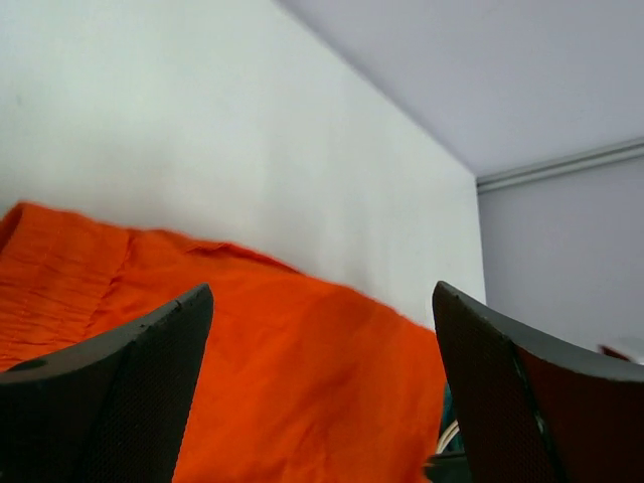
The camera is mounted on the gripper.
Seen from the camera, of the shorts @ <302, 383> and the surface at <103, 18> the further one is the shorts @ <302, 383>.
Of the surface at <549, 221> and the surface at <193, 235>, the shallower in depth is the surface at <193, 235>.
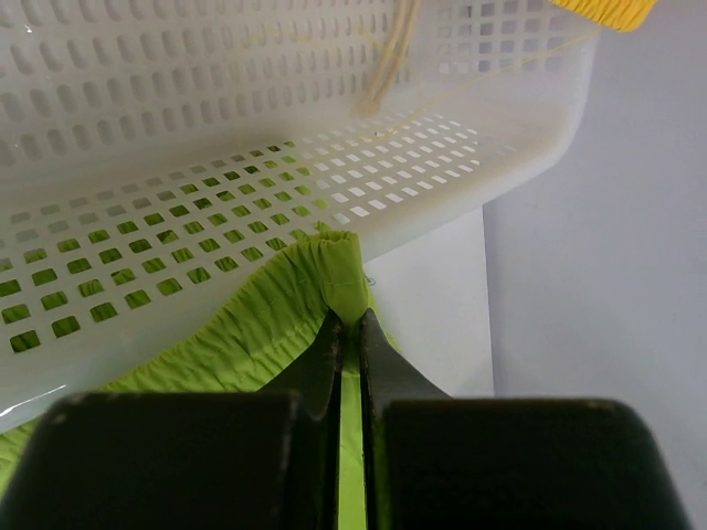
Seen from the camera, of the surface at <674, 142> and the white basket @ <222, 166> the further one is the surface at <674, 142>.
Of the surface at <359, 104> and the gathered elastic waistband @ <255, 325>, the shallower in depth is the gathered elastic waistband @ <255, 325>.
